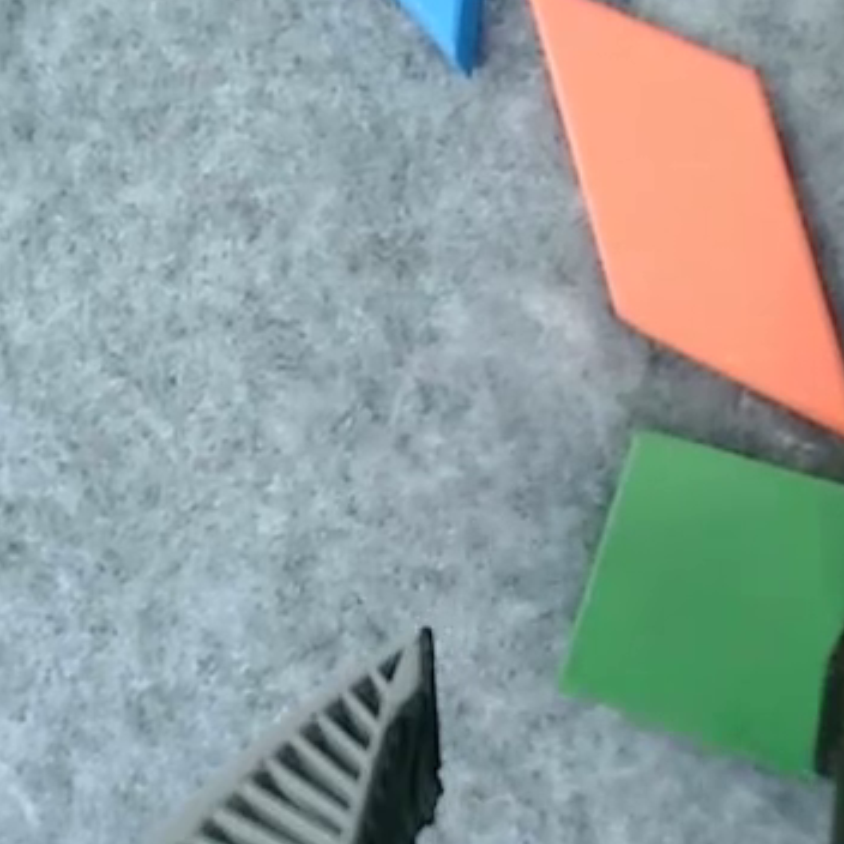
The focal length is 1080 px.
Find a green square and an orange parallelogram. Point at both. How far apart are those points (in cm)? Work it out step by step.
Green square: at (737, 562), depth: about 13.4 cm
Orange parallelogram: at (706, 255), depth: about 13.7 cm
Offset in the image plane: about 3.9 cm
Depth offset = 13.7 - 13.4 = 0.3 cm
Distance = sqrt(offset in the image plane^2 + depth offset^2) = sqrt(3.9^2 + 0.3^2) = 3.9 cm
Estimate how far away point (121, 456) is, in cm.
16.9
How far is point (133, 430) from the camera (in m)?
0.168
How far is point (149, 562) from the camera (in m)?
0.167
